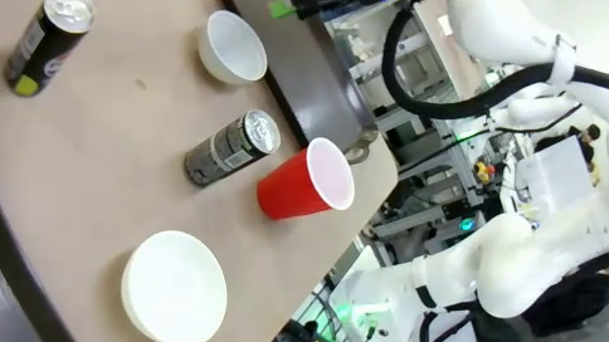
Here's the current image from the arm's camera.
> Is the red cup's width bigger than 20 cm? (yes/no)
No
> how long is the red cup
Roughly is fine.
The longest side of the red cup is approximately 13 cm.
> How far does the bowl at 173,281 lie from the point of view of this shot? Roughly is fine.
The distance between the lens and the bowl at 173,281 is 42 cm.
